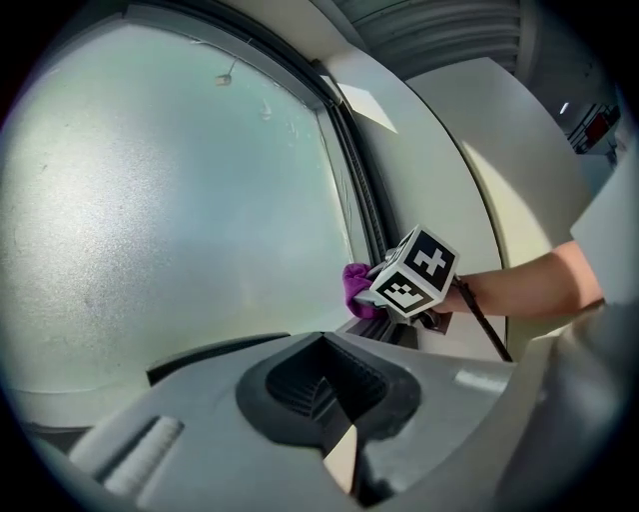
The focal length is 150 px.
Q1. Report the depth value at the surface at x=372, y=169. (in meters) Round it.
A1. 0.42 m.

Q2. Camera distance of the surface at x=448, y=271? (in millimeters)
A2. 135 mm.

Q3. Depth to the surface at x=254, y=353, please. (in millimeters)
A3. 71 mm.

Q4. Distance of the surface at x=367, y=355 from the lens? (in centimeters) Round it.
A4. 7 cm.

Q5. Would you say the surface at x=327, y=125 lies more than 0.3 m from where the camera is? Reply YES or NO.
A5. YES.

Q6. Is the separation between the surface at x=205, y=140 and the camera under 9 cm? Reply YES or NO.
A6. NO.

